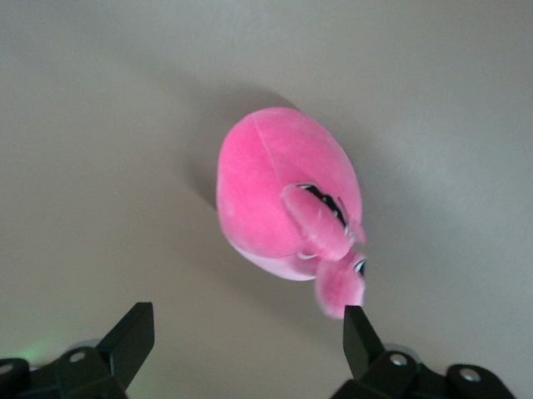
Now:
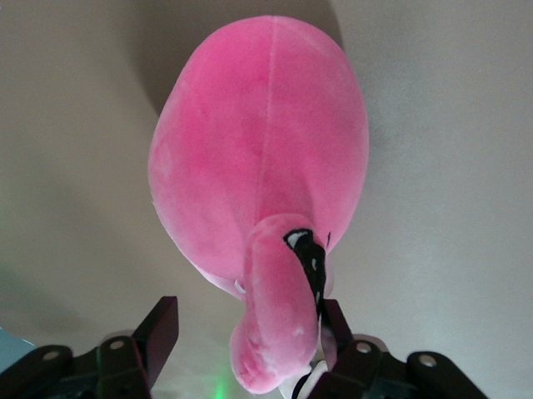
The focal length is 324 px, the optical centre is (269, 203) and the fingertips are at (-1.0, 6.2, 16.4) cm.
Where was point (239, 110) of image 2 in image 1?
[252, 157]
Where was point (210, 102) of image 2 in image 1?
[237, 162]
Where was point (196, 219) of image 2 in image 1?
[258, 224]
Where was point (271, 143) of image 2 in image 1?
[275, 162]
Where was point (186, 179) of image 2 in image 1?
[243, 206]
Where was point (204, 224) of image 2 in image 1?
[263, 224]
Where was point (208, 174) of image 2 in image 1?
[253, 196]
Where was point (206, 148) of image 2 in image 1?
[246, 184]
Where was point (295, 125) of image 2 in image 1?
[283, 148]
